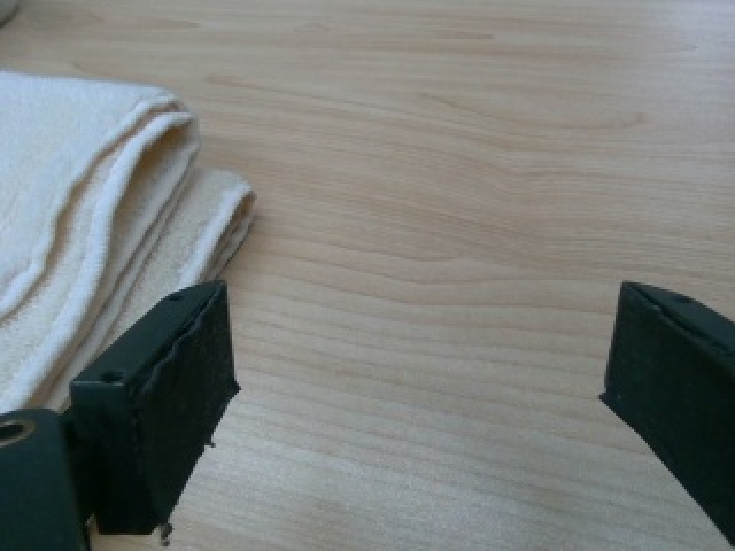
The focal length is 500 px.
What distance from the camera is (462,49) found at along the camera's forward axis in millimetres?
257

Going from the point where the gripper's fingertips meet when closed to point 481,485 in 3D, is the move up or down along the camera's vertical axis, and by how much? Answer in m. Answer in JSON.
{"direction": "down", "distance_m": 0.048}

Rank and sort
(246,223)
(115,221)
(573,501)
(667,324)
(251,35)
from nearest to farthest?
(667,324), (573,501), (115,221), (246,223), (251,35)

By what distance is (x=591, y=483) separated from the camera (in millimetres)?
125

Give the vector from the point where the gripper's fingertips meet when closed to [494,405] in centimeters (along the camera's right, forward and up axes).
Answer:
(2.5, 2.9, -3.0)

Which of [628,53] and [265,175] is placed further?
[628,53]

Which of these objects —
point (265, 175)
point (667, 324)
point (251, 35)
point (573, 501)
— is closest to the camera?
point (667, 324)

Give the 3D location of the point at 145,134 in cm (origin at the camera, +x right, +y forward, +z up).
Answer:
(-6.7, 15.3, 4.3)

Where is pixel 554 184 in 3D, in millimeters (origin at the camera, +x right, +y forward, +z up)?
(72, 191, 35)

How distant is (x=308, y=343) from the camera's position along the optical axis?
0.16m

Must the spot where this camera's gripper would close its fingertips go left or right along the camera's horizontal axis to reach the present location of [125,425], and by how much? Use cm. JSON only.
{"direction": "left", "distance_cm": 4.1}

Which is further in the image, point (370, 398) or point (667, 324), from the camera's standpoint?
point (370, 398)

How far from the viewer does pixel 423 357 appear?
15.3cm

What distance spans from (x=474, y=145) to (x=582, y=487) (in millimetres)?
138

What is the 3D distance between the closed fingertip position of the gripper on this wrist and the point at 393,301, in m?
0.05

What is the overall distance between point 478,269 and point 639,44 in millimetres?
165

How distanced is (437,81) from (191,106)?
4.81 inches

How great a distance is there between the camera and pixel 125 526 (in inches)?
2.66

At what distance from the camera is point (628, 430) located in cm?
13.2

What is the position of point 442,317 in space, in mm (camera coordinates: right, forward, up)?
(24, 160, -14)

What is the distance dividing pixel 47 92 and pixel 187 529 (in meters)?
0.15

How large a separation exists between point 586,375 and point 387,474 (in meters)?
0.06

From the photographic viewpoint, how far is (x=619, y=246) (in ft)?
0.56

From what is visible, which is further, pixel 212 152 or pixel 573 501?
pixel 212 152

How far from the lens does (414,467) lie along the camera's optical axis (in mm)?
133

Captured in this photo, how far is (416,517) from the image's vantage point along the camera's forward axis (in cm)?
12.5

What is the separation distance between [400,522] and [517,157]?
0.476 ft
